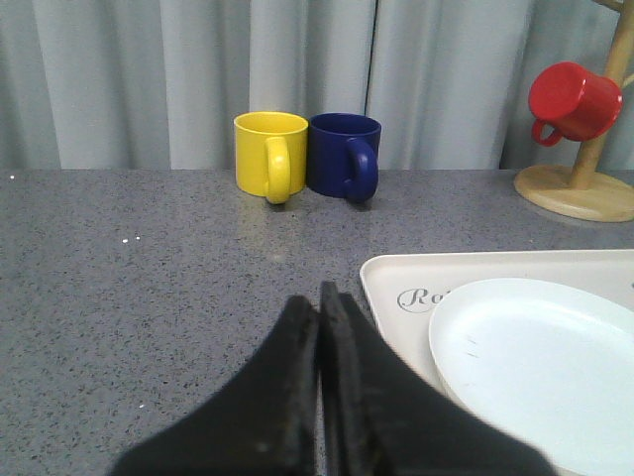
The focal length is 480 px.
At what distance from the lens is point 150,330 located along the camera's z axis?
366 millimetres

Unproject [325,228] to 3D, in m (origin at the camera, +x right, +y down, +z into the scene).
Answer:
(0.008, 0.014, 0.520)

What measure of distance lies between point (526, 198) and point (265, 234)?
1.088 feet

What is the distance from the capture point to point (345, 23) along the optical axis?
0.582m

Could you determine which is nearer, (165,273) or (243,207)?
(165,273)

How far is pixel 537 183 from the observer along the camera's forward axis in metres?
0.626

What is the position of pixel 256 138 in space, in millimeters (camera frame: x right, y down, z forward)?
(-70, -88, 549)

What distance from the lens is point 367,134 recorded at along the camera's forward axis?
1.830ft

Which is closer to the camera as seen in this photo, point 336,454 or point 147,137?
point 336,454

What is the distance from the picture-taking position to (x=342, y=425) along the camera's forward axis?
0.084 metres

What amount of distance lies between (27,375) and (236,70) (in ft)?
1.396

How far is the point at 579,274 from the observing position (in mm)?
459

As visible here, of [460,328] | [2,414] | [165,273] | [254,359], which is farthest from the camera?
[165,273]

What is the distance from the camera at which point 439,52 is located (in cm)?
62.2

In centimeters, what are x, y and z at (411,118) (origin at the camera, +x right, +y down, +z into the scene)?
(12.6, -13.1, 65.3)

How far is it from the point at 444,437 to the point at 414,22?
598mm

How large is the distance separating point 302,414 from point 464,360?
12.00 inches

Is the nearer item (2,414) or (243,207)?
(2,414)

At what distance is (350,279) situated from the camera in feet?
1.437

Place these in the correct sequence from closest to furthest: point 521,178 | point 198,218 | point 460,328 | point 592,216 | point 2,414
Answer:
1. point 2,414
2. point 460,328
3. point 198,218
4. point 592,216
5. point 521,178

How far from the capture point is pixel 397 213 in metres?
0.558

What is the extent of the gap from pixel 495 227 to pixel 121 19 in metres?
0.497

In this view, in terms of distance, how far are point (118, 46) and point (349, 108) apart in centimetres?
29.3
